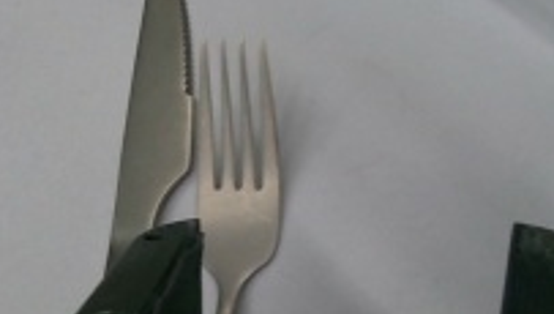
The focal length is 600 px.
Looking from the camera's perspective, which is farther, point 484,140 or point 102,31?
point 102,31

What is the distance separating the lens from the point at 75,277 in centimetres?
16.3

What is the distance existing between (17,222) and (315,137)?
0.298 ft

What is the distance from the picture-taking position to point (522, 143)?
0.533 feet

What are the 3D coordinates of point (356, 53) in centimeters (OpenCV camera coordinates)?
(2.4, -3.1, 18.5)

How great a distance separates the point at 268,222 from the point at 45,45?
0.104 metres

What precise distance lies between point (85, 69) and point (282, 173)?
77mm

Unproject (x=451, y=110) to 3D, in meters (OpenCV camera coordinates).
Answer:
(0.050, -0.013, 0.170)

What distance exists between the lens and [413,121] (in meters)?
0.171

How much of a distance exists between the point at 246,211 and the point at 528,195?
0.076 m

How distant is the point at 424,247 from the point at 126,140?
9.2 cm

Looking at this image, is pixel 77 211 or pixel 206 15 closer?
pixel 77 211

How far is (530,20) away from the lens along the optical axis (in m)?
0.181

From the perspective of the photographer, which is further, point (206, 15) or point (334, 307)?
point (206, 15)

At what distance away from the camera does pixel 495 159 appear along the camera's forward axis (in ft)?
0.529

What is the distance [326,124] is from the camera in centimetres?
17.5

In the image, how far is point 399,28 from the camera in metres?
0.187

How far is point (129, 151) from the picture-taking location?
0.179m

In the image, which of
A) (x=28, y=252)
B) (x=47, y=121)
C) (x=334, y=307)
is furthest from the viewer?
(x=47, y=121)

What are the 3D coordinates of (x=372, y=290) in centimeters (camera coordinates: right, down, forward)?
(2.5, 3.4, 14.9)

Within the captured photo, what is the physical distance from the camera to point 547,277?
0.278 ft

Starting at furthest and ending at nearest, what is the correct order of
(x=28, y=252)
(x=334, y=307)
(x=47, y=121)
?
(x=47, y=121)
(x=28, y=252)
(x=334, y=307)
